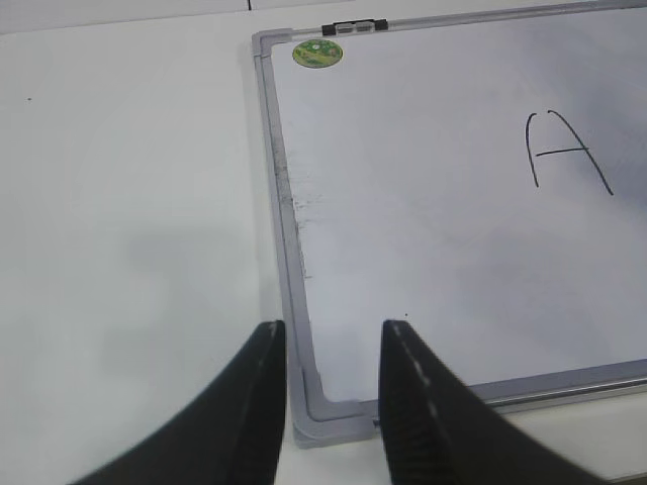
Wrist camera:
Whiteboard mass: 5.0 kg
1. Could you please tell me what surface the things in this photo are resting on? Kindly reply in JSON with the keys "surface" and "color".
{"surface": "tabletop", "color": "white"}
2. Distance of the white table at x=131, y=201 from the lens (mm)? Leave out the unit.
446
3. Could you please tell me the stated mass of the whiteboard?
5.0 kg
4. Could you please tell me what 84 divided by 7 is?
84 divided by 7 is 12.
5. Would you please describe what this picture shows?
A whiteboard with a grey frame, a green oval sticker and a hand-drawn black letter A lies on a pale surface, with two dark gripper fingers at the bottom of the view.
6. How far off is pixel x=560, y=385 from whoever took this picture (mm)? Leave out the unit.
329
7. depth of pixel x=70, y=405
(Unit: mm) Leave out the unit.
333
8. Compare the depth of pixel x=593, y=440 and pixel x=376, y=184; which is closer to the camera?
pixel x=593, y=440
